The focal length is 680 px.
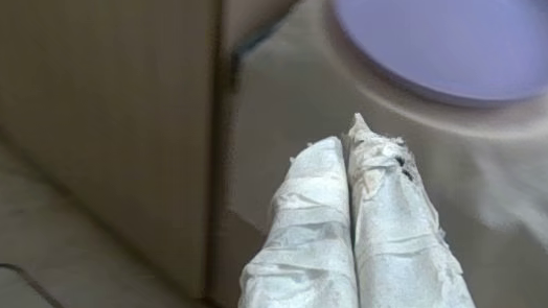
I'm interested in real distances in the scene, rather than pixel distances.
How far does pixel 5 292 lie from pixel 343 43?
392 mm

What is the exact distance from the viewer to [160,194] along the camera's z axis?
0.763 meters

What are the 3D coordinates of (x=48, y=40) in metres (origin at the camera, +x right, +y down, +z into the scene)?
(-0.236, -0.119, 0.721)

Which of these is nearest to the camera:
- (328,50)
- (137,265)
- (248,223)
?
(328,50)

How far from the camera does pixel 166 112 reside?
642 millimetres

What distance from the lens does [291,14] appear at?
1.837ft

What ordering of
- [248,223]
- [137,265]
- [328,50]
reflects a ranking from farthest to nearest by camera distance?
1. [137,265]
2. [248,223]
3. [328,50]

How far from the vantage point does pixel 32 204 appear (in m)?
1.023

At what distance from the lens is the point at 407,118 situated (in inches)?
19.21

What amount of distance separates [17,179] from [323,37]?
695 millimetres

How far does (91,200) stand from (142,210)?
0.139 metres

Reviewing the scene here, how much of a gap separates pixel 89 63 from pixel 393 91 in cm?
33.4

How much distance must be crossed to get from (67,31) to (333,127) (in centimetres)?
30.8

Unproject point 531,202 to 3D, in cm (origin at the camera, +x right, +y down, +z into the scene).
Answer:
(18.2, 3.4, 46.9)

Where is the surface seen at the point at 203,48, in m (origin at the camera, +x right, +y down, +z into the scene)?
(-0.056, -0.083, 0.545)

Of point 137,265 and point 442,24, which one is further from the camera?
point 137,265

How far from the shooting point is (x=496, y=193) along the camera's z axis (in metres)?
0.473

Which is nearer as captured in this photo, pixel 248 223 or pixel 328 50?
pixel 328 50

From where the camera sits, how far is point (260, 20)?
575mm

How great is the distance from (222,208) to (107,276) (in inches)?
13.01

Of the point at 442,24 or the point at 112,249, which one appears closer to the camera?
the point at 442,24

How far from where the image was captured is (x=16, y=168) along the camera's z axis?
1.065 meters

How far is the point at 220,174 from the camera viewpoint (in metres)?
0.668
